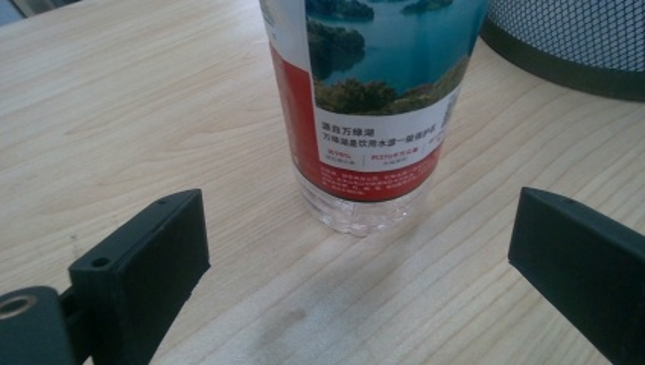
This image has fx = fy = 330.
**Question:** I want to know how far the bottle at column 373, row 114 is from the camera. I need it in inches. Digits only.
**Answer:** 3.6

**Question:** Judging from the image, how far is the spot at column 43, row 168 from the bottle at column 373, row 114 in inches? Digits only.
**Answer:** 8.2

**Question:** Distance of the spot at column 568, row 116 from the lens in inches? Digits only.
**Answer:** 7.6

